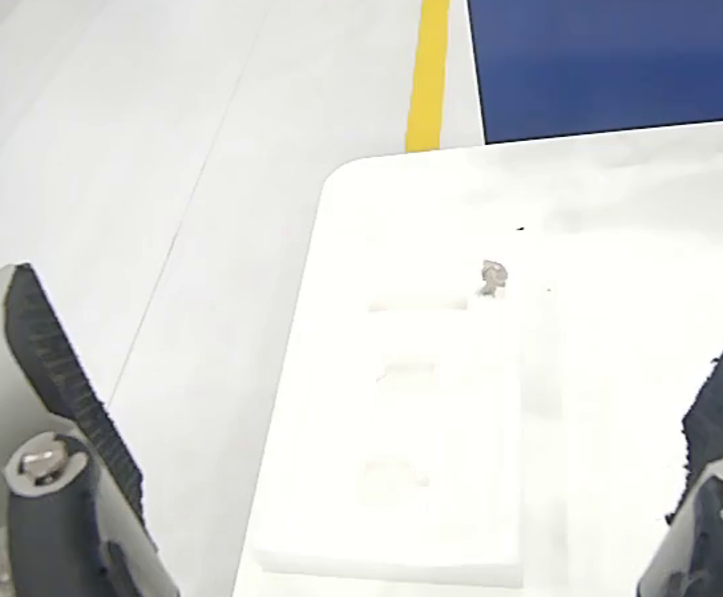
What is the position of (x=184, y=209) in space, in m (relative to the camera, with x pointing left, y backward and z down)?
(0.494, -1.804, -0.248)

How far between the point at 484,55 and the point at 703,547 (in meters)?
0.763

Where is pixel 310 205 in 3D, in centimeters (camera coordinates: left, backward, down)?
(13.4, -169.0, -24.5)

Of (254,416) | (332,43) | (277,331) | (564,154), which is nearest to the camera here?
(564,154)

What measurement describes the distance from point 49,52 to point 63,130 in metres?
0.674

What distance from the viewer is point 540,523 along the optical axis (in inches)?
18.60

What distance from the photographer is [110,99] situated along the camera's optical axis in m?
2.291

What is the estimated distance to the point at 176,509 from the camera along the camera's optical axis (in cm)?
124.0

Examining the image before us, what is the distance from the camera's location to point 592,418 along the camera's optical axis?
0.514 meters

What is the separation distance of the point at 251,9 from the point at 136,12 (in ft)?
1.949

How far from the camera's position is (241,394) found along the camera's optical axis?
136.7 centimetres

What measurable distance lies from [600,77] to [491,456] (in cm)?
51.1

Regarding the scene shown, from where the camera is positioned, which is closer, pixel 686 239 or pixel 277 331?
pixel 686 239

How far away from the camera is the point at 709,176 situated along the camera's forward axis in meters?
0.650

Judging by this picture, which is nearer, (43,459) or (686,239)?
(43,459)

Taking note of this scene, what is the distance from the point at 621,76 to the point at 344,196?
365mm

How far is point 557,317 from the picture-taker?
587mm

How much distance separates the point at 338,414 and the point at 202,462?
2.757 ft

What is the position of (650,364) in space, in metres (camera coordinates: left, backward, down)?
(-0.248, -0.532, 0.057)

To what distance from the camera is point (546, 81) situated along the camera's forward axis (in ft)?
2.524

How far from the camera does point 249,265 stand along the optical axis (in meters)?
1.602

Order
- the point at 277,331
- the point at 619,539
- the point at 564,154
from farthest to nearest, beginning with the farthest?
the point at 277,331
the point at 564,154
the point at 619,539

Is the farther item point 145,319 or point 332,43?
point 332,43
